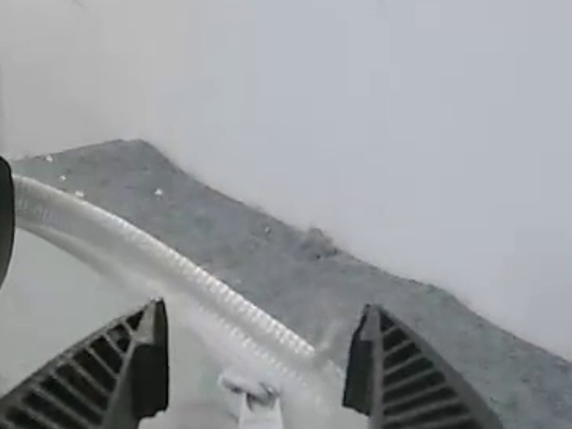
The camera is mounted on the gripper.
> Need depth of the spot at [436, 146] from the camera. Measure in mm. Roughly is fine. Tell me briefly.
The camera is 466 mm from the spot at [436, 146].
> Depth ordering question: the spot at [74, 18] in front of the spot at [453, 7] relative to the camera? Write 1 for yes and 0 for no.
0
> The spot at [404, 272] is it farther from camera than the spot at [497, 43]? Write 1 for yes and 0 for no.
1
